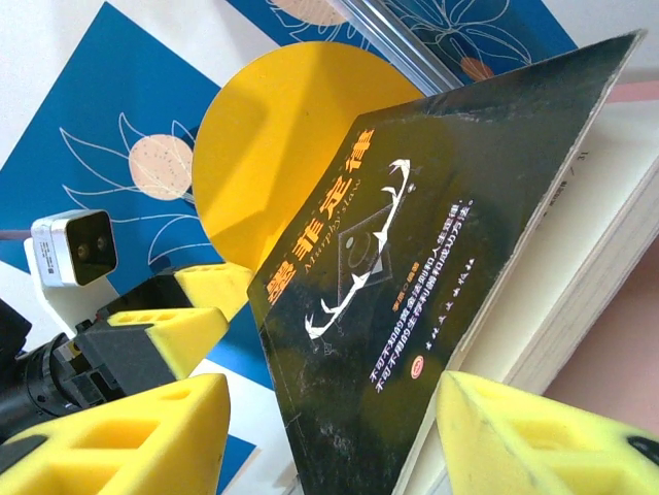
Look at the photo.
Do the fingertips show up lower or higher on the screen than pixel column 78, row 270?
lower
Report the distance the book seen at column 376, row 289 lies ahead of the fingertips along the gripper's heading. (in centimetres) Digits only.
7.2
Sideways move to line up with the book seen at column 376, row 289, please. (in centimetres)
1.8 to the right
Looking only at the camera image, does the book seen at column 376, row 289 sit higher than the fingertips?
yes
